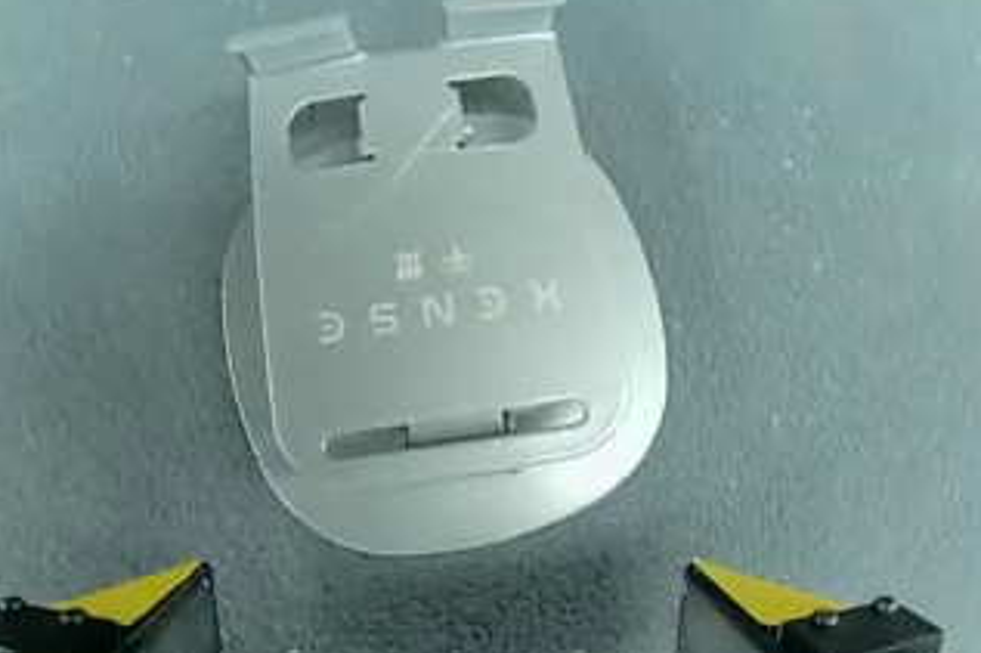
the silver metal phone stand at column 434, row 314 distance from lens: 10.7 centimeters
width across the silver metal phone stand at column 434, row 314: 8.6 centimeters
